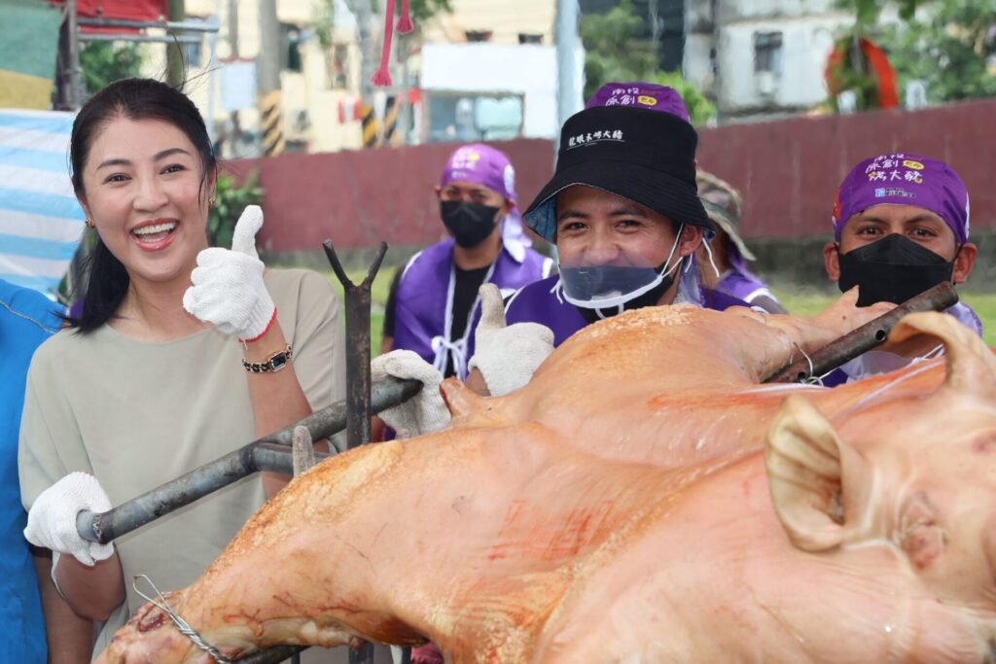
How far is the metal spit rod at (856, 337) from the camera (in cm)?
170.4
